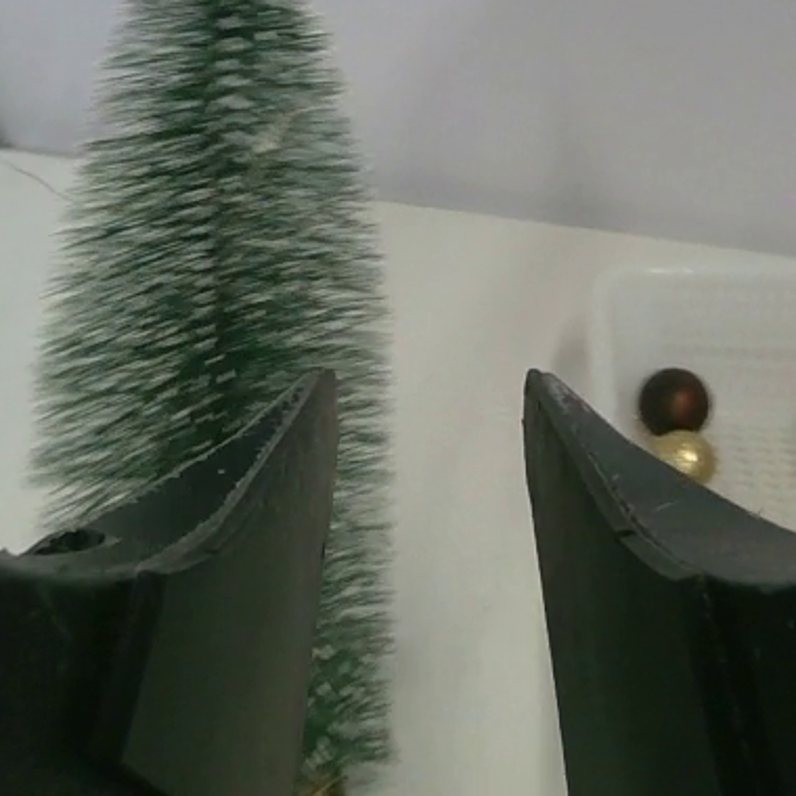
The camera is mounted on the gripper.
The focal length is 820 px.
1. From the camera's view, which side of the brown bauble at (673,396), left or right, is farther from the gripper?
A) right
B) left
A) right
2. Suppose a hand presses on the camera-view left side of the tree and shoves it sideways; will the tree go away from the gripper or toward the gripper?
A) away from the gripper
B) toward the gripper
B) toward the gripper
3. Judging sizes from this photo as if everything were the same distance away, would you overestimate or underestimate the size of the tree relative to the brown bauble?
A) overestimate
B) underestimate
A) overestimate
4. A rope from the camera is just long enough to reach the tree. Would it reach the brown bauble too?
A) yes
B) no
B) no
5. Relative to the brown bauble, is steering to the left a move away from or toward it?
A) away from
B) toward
A) away from
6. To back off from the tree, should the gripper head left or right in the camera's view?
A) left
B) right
B) right
